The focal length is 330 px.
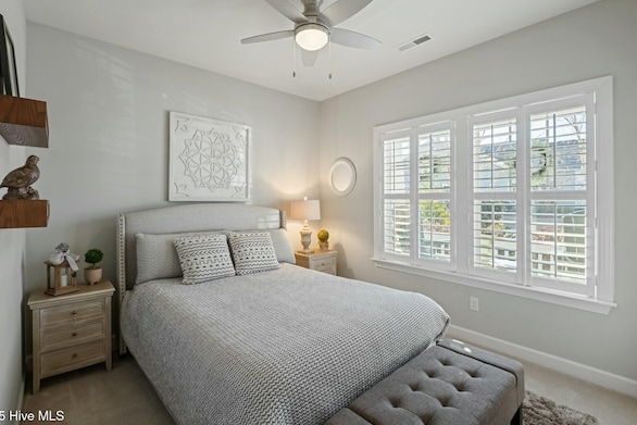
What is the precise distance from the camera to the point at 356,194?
4.15 m

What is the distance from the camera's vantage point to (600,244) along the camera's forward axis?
2.40 m

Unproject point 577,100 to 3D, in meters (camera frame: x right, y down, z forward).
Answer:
(1.94, -0.84, 2.48)

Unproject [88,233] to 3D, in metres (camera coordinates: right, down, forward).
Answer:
(-2.01, 0.18, 2.84)

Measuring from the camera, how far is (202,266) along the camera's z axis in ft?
8.95

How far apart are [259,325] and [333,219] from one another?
9.07 ft

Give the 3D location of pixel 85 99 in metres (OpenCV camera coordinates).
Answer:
(-2.02, -0.98, 2.78)

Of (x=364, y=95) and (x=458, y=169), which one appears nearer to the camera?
(x=458, y=169)

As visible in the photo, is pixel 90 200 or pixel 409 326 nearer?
pixel 409 326

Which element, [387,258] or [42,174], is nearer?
[42,174]

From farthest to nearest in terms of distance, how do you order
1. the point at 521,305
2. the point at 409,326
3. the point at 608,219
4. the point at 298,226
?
the point at 298,226, the point at 521,305, the point at 608,219, the point at 409,326

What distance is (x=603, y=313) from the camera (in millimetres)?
2421

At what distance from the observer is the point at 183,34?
2.76 m

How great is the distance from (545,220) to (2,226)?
131 inches

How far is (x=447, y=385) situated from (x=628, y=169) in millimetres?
2033

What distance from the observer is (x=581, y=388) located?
2413mm

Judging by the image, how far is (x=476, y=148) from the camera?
9.97 feet

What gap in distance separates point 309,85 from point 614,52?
2.80m

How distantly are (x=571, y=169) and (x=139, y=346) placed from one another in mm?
3423

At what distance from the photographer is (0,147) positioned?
5.01 ft

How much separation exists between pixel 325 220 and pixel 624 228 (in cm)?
302

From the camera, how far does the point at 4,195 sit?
4.66 ft

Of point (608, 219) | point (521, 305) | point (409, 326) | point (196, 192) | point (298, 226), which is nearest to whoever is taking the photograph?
point (409, 326)
